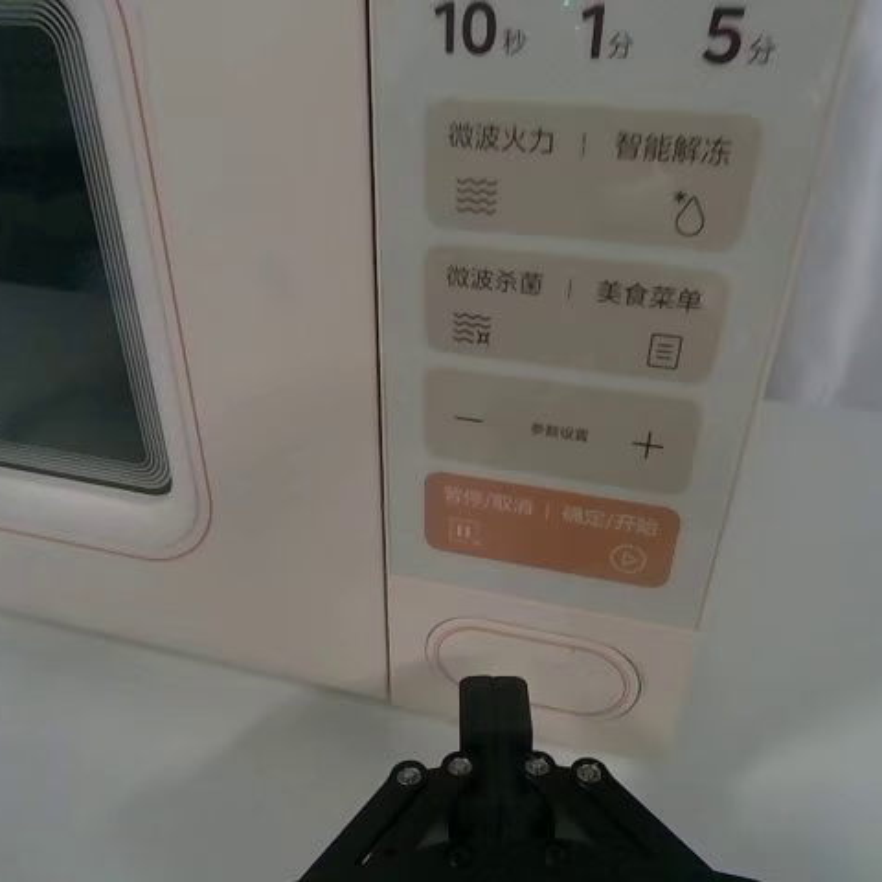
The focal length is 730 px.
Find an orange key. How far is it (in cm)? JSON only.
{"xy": [550, 530], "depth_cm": 16.8}
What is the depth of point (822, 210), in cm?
44.5
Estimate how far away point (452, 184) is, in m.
0.13
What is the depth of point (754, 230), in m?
0.12
